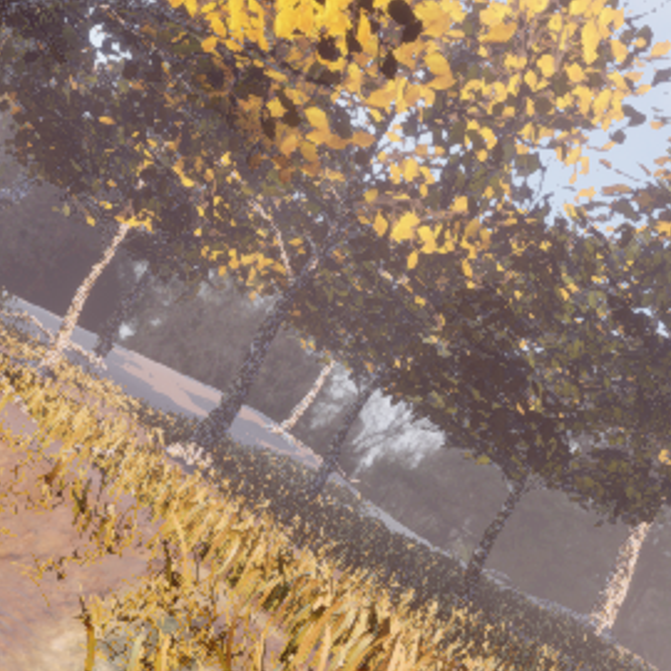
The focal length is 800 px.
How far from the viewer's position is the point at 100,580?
11.6 m

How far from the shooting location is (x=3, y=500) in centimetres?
1230

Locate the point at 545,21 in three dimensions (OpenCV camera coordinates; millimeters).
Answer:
(10570, -16653, 46994)

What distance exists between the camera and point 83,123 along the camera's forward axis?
43.0 meters

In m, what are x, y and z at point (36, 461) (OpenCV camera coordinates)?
(-5.34, 2.24, 13.24)

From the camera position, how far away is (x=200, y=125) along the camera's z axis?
4357 cm

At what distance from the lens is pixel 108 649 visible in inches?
397

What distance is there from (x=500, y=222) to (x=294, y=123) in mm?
24810

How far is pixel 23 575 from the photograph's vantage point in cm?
1129

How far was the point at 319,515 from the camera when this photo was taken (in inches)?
1785

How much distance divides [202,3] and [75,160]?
69.6ft

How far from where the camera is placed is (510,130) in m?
51.0

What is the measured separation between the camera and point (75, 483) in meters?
12.9

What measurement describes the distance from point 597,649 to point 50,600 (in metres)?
41.7

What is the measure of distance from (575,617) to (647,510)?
19.6 m

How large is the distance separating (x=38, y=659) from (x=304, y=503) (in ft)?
119

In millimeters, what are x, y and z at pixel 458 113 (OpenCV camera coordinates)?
(5001, -9765, 38026)
